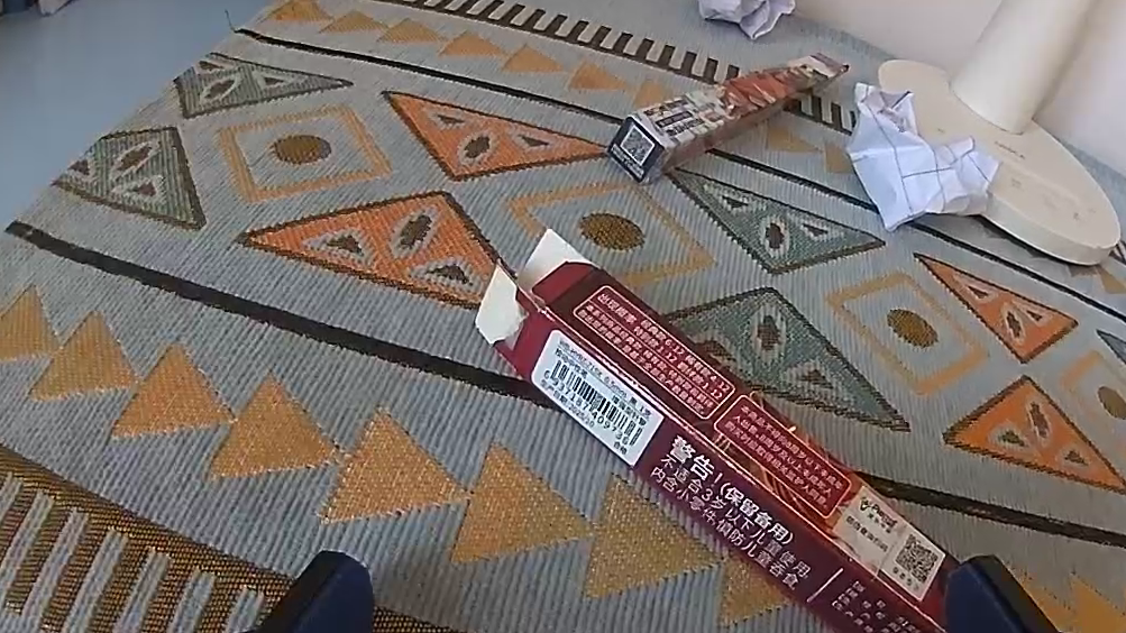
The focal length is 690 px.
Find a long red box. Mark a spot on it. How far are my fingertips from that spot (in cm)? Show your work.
Where the fingertips would meet: at (651, 540), depth ≈ 13.1 cm
Long red box: at (725, 460), depth ≈ 13.3 cm
Ahead = object depth − fingertip depth = 13.3 − 13.1 = 0.2 cm
Right of the fingertips ≈ 1.5 cm
Down from the fingertips ≈ -1.5 cm
Total distance = √(ahead² + right² + down²) = √(0.2² + 1.5² + (-1.5)²) = 2.1 cm
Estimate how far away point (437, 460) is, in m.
0.135
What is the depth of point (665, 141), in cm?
20.6
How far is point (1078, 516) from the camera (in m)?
0.179
